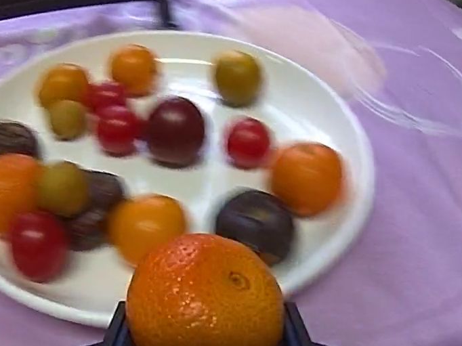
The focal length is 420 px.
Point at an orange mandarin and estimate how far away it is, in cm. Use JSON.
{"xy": [205, 309], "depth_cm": 9.7}
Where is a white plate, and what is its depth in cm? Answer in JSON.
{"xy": [337, 254], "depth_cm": 18.0}
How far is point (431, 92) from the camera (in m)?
0.33
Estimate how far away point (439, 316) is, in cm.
20.0
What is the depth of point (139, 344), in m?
0.10
